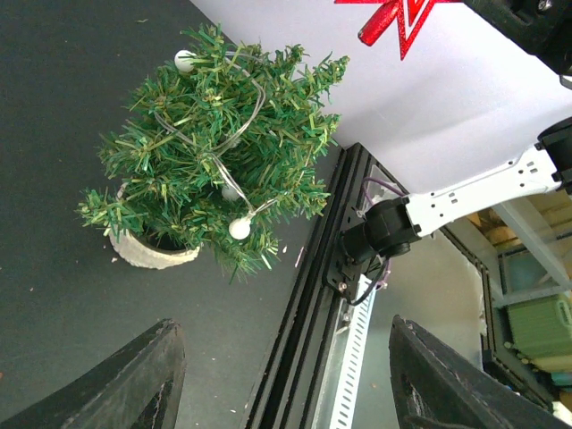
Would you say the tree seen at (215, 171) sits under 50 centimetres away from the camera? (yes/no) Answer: Yes.
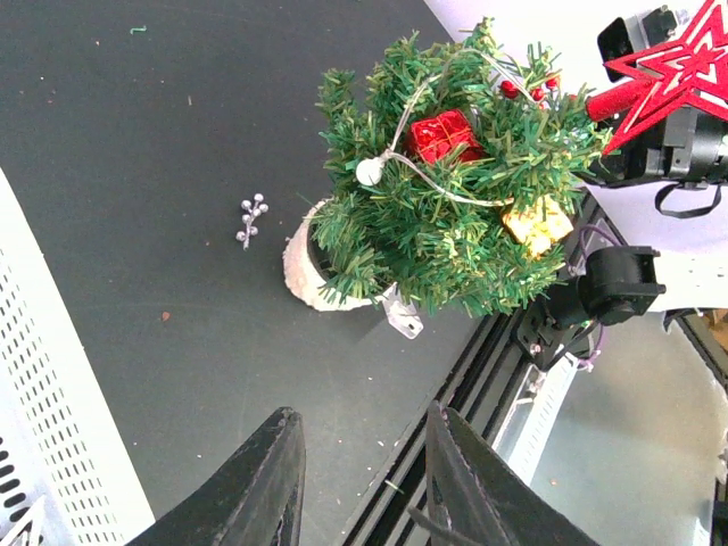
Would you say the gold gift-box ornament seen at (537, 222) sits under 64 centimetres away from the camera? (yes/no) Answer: Yes.
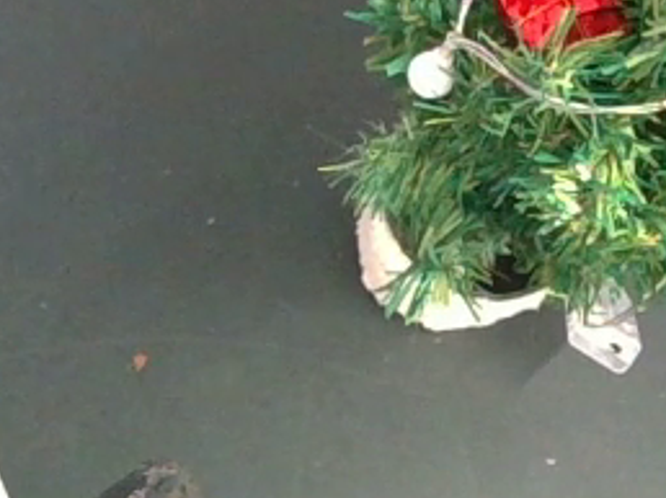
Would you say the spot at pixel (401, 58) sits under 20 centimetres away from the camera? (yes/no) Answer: No.
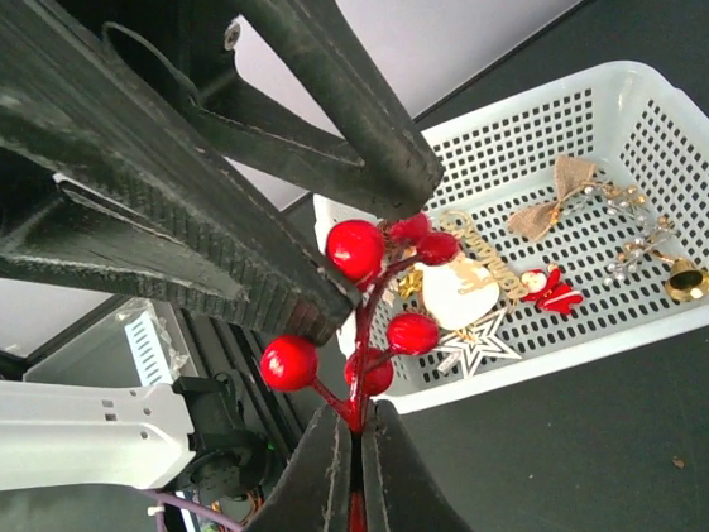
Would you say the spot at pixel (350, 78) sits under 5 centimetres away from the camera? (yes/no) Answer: No.
